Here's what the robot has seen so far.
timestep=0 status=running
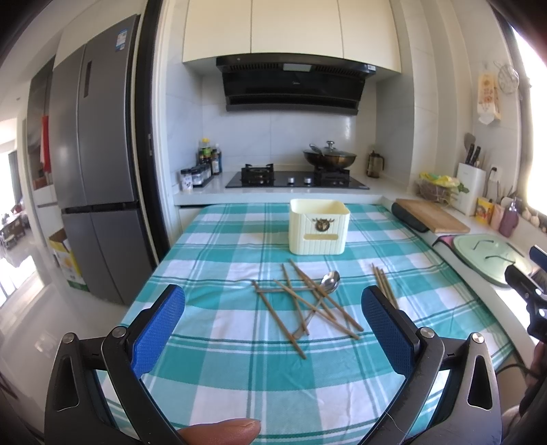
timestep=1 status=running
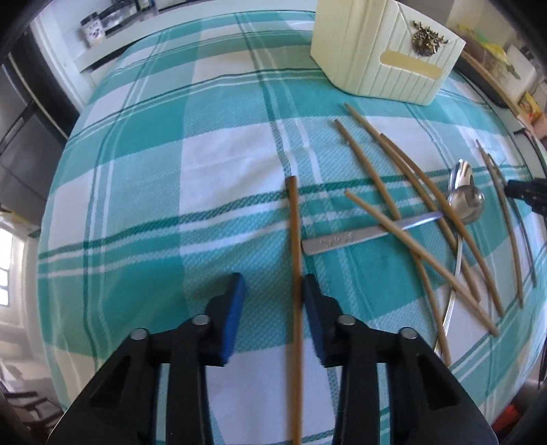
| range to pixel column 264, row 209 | 14 cm. |
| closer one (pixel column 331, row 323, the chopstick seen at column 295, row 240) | Pixel column 331, row 323. |
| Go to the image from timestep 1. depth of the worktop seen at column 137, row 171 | 15 cm. |
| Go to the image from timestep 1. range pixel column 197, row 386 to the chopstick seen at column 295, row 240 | 10 cm. |
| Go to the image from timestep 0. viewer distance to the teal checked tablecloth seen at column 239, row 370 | 27 cm. |
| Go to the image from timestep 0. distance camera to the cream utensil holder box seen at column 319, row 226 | 54 cm. |
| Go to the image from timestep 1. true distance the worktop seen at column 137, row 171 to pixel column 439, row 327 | 27 cm. |
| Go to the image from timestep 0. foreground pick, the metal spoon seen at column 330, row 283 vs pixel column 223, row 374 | Pixel column 223, row 374. |
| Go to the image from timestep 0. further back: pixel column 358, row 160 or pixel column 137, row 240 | Pixel column 358, row 160. |
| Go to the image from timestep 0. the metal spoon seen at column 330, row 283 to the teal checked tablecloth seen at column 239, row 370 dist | 26 cm. |
